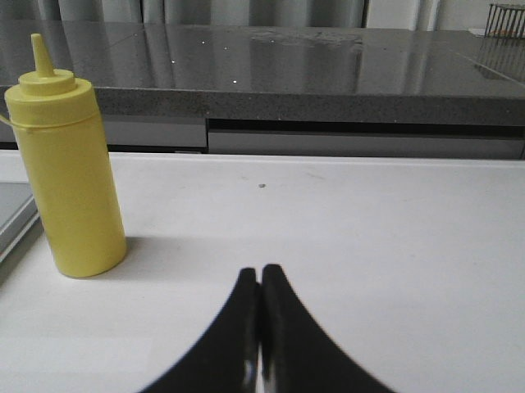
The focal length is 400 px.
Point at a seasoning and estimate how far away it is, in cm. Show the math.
Position in the image: (66, 164)
Endpoints: (34, 70), (110, 269)
Size in pixels = sqrt((110 - 34)^2 + (269 - 70)^2) = 213 px
Actual size ≈ 17.5 cm
Depth = focal length * actual size / size in pixels = 400 * 17.5 / 213 = 32.9 cm
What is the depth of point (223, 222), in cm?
43.8
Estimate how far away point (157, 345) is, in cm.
29.6
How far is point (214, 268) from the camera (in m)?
0.37
